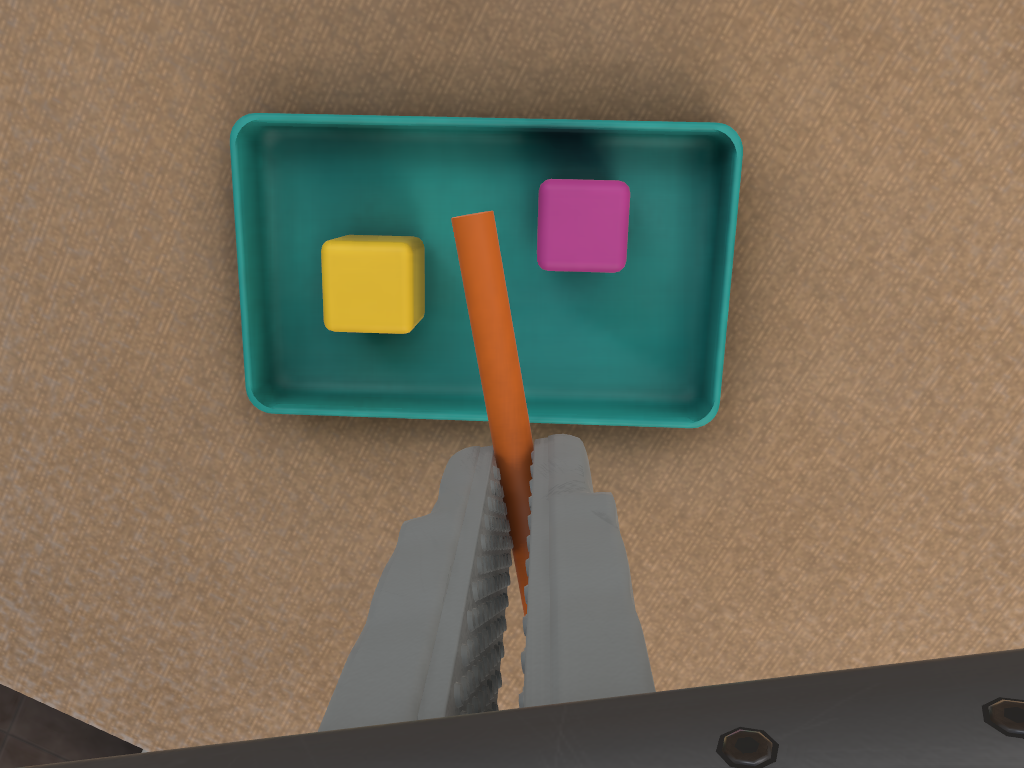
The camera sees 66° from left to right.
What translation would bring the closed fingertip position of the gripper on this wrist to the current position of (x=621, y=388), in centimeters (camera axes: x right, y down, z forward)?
(4.2, -2.3, 13.4)

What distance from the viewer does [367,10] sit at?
0.951 feet

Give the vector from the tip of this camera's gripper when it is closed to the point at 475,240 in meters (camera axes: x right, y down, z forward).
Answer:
(-0.010, -0.054, -0.023)

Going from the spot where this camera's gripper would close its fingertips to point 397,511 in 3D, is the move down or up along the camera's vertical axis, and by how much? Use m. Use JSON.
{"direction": "down", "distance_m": 0.030}

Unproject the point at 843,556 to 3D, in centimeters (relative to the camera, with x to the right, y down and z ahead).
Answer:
(14.1, 7.3, 33.6)

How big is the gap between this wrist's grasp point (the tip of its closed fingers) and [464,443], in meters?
0.15

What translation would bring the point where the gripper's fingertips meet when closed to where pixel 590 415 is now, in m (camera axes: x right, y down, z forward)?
(0.027, -0.012, 0.117)

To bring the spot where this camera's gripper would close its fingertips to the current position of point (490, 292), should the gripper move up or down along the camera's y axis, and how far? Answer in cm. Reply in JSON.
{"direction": "up", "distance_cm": 4.3}

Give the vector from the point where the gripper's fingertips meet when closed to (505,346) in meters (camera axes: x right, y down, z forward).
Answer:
(-0.004, -0.032, -0.017)

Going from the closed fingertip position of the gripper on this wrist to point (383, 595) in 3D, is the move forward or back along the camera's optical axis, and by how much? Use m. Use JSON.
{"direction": "back", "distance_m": 0.065}

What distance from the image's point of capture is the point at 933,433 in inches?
12.63

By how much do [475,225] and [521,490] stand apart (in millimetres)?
58

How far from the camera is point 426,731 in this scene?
71 mm

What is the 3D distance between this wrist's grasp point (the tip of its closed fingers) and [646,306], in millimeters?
146

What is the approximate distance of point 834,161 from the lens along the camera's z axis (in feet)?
0.97

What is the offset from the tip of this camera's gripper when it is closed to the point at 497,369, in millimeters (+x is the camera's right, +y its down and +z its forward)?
(-6, -28, -16)

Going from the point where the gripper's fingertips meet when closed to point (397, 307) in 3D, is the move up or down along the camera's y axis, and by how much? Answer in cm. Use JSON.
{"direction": "up", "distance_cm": 5.2}

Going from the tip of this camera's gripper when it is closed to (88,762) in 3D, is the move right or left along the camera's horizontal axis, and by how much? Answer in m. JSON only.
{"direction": "left", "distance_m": 0.043}
